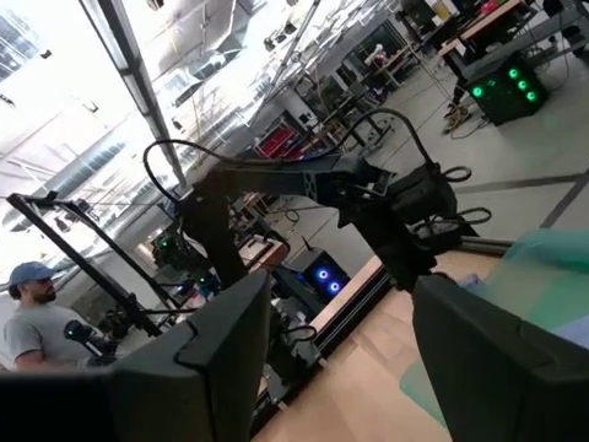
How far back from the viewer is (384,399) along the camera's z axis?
1.787 feet

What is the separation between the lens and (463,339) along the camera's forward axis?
0.252 feet

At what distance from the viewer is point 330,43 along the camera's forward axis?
505.3 centimetres

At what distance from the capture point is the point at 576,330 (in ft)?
1.244

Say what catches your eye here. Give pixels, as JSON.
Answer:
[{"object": "cap", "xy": [30, 273]}]

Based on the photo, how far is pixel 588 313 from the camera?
15.90 inches

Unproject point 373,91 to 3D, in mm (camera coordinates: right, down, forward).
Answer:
(1070, -1744, 5299)

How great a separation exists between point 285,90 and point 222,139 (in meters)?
1.011

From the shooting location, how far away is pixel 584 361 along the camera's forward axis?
0.059m

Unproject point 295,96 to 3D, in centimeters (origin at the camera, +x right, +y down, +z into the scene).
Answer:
(1.3, -160.4, 510.6)

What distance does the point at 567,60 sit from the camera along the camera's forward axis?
3.316 meters

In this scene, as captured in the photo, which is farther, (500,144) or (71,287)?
(71,287)

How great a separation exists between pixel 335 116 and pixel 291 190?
489.0 centimetres

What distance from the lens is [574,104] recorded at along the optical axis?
2700 mm

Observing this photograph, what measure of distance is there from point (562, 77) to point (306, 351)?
3.557 meters

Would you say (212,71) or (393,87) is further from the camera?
(393,87)

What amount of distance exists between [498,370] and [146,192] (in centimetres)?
522.2

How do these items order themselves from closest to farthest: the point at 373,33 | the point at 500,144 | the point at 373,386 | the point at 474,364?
1. the point at 474,364
2. the point at 373,386
3. the point at 500,144
4. the point at 373,33
